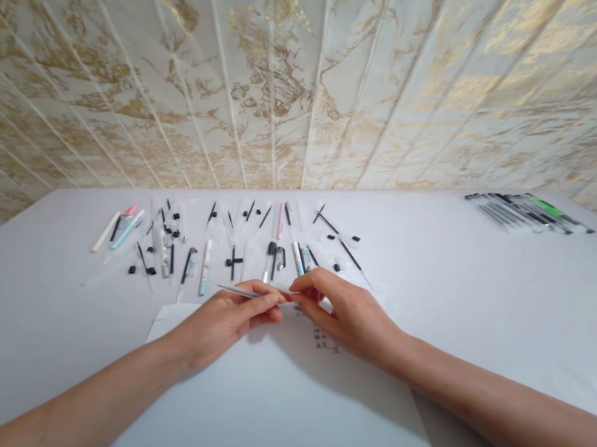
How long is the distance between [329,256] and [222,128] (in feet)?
1.134

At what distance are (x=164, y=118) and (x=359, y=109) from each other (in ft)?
1.064

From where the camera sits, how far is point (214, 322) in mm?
241

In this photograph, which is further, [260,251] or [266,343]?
[260,251]

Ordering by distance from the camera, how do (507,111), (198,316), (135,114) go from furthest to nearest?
(507,111)
(135,114)
(198,316)

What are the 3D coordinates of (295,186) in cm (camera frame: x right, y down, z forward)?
(-1.0, -11.8, 54.5)

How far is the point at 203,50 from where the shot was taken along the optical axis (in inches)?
10.59

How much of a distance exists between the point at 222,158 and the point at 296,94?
0.203 m

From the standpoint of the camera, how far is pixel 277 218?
46.3 centimetres

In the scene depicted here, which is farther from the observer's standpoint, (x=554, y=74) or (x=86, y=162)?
(x=86, y=162)

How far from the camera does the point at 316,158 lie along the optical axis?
46.2 cm

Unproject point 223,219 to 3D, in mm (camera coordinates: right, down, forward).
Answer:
(-150, -10, 444)

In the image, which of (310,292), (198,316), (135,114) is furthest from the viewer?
(135,114)

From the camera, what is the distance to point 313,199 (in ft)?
1.719

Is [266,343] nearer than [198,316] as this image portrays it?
No

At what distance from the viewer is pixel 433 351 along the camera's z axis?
10.11 inches

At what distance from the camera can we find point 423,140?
45.3 cm

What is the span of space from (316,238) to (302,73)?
34.0 centimetres

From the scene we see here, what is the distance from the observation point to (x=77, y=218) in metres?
0.407

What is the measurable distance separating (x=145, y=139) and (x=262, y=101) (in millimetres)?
237

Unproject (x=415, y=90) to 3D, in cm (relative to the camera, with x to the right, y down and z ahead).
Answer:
(17.1, -26.6, 35.5)

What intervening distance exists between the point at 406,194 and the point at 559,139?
286mm

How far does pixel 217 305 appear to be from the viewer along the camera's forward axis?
0.261m
